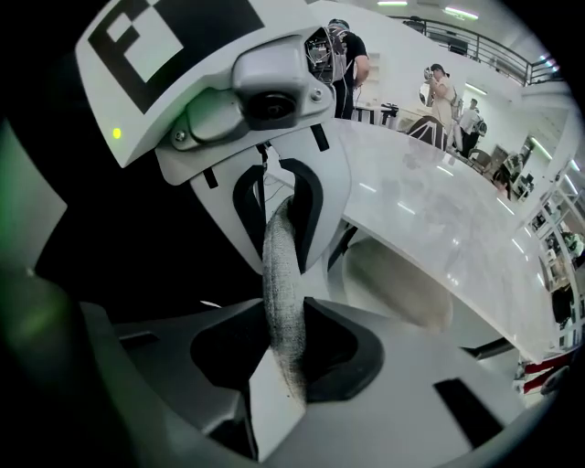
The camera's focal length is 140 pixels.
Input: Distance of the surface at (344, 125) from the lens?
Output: ~518 millimeters
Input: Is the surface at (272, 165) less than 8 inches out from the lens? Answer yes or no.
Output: no
